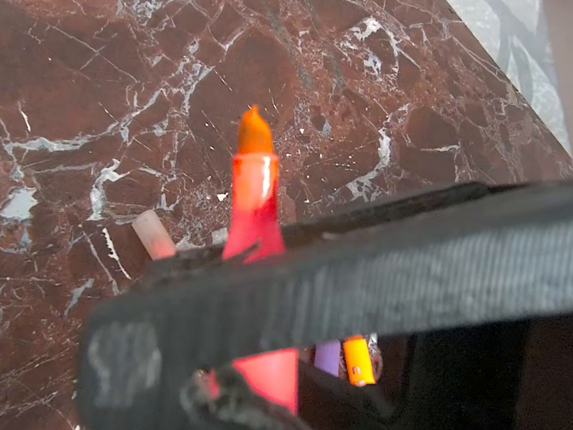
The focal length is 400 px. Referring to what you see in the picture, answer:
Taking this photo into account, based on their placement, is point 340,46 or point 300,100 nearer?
point 300,100

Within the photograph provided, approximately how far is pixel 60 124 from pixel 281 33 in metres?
0.22

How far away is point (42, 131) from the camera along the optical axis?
231 millimetres

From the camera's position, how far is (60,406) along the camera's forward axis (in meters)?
0.18

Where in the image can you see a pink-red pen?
(257, 220)

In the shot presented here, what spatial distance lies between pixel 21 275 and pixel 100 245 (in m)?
0.04

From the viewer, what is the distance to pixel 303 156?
1.053ft

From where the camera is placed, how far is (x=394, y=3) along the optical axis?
0.49 metres

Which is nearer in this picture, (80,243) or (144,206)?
(80,243)

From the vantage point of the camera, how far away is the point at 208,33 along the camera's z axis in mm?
329

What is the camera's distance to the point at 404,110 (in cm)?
41.0

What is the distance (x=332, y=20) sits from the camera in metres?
0.42

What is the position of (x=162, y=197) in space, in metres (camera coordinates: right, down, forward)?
(-0.080, -0.010, 0.250)

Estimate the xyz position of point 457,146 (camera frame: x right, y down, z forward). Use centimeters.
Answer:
(17.3, -6.4, 42.6)

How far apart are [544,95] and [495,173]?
23.7cm

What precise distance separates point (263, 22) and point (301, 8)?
56mm

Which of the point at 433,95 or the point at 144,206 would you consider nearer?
the point at 144,206

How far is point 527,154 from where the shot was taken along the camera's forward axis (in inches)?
19.07
